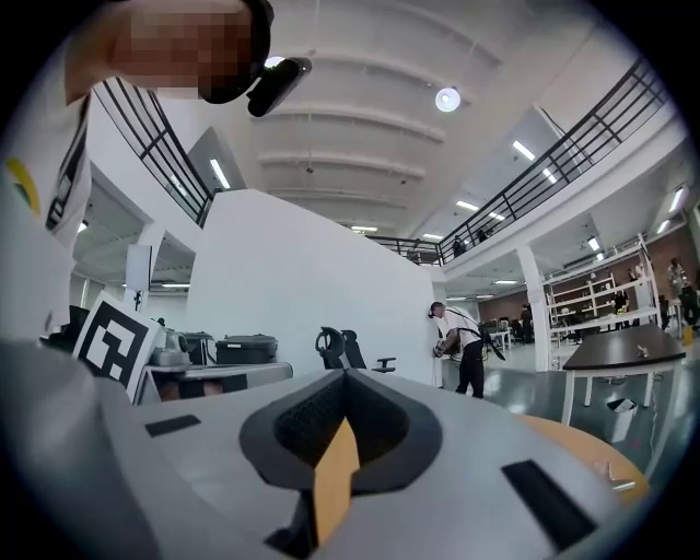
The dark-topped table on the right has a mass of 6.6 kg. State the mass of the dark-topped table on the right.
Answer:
6.6 kg
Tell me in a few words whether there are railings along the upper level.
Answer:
Yes, dark railings.
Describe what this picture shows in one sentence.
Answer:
A fisheye view from a gripper shows a large white indoor hall with an upper walkway, a white partition, tables, a black-and-white marker and people, one of them leaning over by the partition.
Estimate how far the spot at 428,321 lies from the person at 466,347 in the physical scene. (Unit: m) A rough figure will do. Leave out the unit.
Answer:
0.8
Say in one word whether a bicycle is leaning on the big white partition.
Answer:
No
